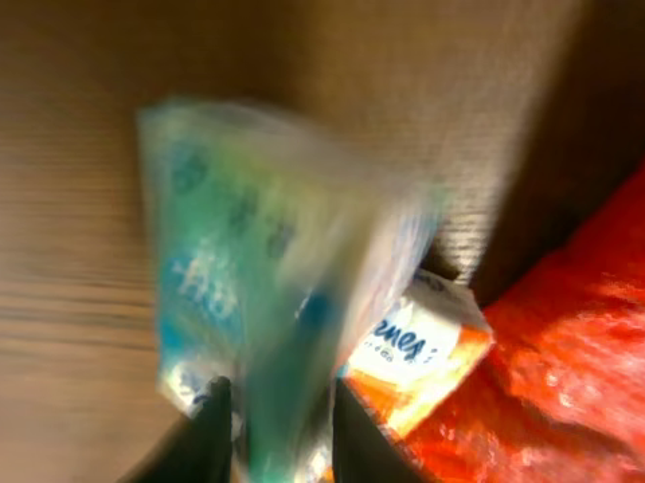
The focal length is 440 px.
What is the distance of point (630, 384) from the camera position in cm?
11.0

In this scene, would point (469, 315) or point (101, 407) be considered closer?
point (469, 315)

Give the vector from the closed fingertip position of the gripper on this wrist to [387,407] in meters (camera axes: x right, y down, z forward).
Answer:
(0.026, 0.009, 0.021)

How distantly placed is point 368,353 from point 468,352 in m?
0.023

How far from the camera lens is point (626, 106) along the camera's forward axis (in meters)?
0.106

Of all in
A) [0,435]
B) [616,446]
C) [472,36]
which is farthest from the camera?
[0,435]

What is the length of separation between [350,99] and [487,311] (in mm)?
75

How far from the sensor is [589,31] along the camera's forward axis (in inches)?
3.87

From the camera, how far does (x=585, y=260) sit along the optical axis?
108 millimetres

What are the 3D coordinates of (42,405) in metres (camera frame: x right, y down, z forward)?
(-0.116, 0.068, 0.169)

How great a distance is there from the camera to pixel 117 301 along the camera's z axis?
13.9cm

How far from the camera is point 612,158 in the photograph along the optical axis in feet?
0.370

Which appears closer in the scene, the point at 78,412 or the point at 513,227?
the point at 513,227

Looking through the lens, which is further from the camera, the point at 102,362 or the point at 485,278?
the point at 102,362

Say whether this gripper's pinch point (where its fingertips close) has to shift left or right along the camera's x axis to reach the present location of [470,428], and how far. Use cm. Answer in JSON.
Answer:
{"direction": "right", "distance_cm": 5.3}

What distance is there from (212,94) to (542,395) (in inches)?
4.64

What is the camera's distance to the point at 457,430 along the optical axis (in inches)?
5.23

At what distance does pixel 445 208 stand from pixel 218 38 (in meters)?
0.072

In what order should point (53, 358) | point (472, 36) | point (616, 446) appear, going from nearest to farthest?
1. point (472, 36)
2. point (616, 446)
3. point (53, 358)

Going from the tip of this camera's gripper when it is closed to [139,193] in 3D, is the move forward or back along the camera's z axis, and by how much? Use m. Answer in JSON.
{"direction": "forward", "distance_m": 0.024}

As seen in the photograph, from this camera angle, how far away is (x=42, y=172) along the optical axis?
116mm

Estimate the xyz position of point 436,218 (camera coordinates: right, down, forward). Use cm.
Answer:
(3.0, -0.6, 12.1)

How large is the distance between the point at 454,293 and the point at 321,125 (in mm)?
58

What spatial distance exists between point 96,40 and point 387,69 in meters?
0.069

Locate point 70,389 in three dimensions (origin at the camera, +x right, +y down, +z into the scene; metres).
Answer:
(-0.100, 0.059, 0.163)

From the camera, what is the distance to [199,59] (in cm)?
10.1

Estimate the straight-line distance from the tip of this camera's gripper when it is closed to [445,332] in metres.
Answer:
0.043
